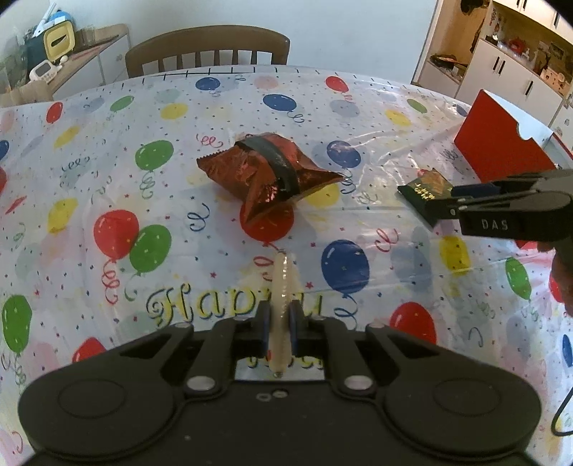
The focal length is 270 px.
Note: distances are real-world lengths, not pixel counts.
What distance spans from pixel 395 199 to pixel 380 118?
0.550 feet

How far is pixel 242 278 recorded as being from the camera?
0.183 metres

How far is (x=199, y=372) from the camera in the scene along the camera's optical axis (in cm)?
6.3

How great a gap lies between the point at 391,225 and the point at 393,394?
0.191 m

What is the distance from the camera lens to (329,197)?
9.17 inches

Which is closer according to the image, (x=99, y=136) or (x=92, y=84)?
(x=99, y=136)

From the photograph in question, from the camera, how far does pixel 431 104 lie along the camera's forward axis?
0.405m

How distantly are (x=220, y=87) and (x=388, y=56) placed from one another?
3.391ft

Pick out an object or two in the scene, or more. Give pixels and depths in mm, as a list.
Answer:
- balloon-printed plastic tabletop (107, 179): 223 mm
- crinkled red foil snack bag (265, 172): 177 mm

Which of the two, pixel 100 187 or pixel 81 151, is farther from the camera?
pixel 81 151

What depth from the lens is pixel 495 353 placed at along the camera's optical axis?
160mm

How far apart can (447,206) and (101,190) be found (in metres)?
0.319

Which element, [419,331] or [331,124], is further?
[331,124]

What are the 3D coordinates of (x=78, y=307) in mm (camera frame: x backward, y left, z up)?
(-151, 149, -46)

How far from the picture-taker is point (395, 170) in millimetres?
268

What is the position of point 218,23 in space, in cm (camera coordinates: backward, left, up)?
(-72.9, 24.0, 83.8)

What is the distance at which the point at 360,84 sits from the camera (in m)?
0.397

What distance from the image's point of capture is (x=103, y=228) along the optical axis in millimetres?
185
